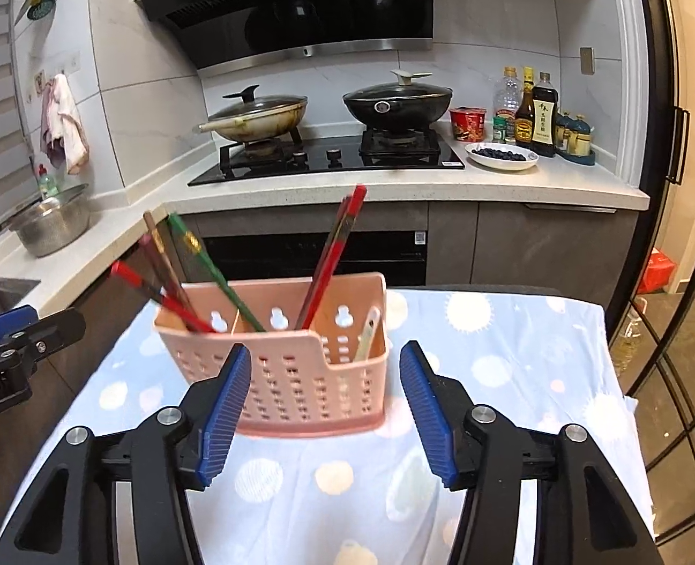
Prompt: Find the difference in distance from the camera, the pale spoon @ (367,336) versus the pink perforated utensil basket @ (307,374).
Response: 4.5 centimetres

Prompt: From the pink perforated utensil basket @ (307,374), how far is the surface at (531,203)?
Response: 66.9 centimetres

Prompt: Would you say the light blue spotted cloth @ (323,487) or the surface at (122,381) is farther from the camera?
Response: The surface at (122,381)

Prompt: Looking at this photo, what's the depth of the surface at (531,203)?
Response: 66.8 centimetres

